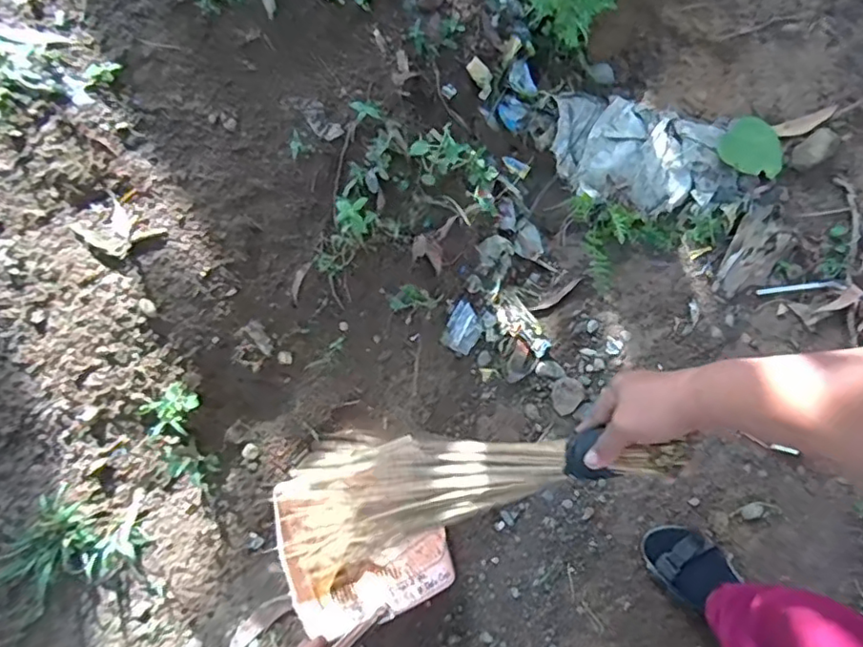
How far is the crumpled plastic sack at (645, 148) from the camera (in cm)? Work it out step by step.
Edge pixels: (554, 133), (738, 188)
Real span ~ 38.7 cm
Span in the image = sqrt((738 - 554)**2 + (188 - 133)**2) = 192 px
Focal length ~ 600 px
Depth = focal length * real span / span in the image = 600 * 38.7 / 192 = 120.9 cm
